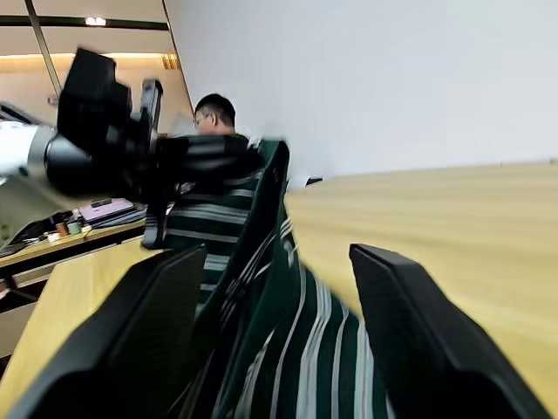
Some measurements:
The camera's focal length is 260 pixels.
Query: Distance of the spot at x=534, y=377 from the lens? (in mm)
Result: 162 millimetres
Query: Which one is less deep in the scene, the spot at x=167, y=392 or the spot at x=108, y=194?
Result: the spot at x=167, y=392
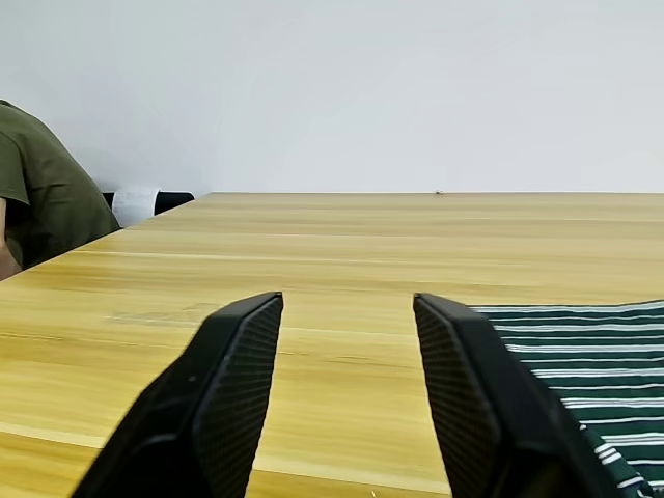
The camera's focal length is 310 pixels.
Query: Distance of the spot at x=3, y=344 from the lens? (in mm)
Result: 340 millimetres
Query: Which one is less deep in the scene, the spot at x=227, y=200 or the spot at x=117, y=363?
Result: the spot at x=117, y=363
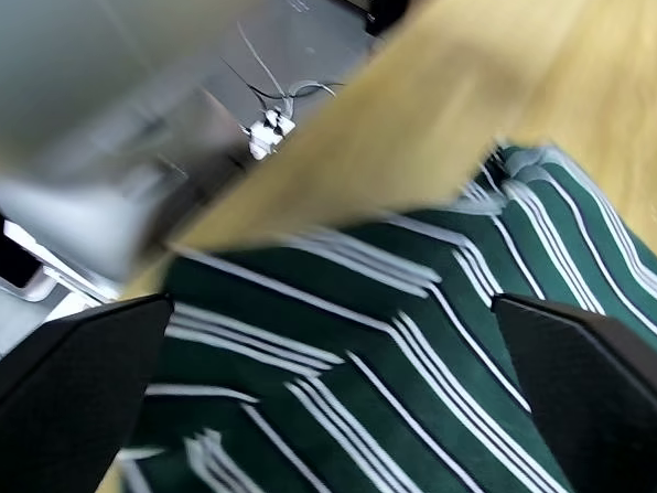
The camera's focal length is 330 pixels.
Query: Distance of the spot at x=557, y=7 from the lens? (in mm)
Result: 311 millimetres
Query: Which one is less deep in the scene, the spot at x=75, y=221 or the spot at x=577, y=428?
Result: the spot at x=577, y=428
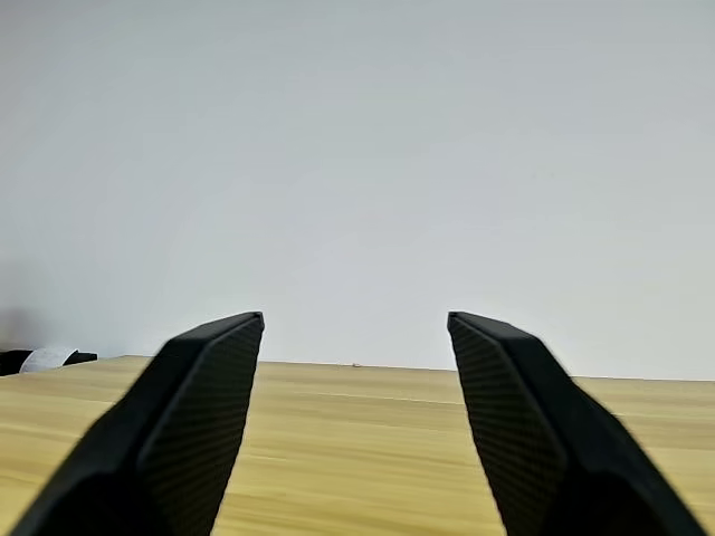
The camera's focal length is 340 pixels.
Query: Distance of the spot at x=350, y=407 from the lens? (in mm)
Result: 528 millimetres
Query: Which one is less deep in the scene, the spot at x=207, y=44 or the spot at x=249, y=476?
Result: the spot at x=249, y=476
